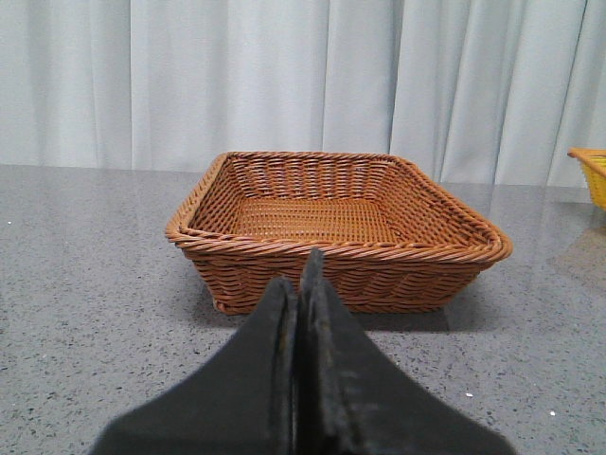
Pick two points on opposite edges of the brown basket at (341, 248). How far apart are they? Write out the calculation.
Real span ≈ 24.2 cm
Opposite edges: (166, 233), (504, 233)
Span in pixels = 504 − 166 = 338 px
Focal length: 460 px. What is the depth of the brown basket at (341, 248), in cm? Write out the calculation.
Depth = focal length × real span / span in pixels = 460 × 24.2 / 338 = 32.9 cm
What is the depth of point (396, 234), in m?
0.490
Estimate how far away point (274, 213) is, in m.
0.555
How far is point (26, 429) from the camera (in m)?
0.230
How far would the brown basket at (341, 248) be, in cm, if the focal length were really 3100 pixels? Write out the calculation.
Depth = focal length × real span / span in pixels = 3100 × 24.2 / 338 = 222.0 cm
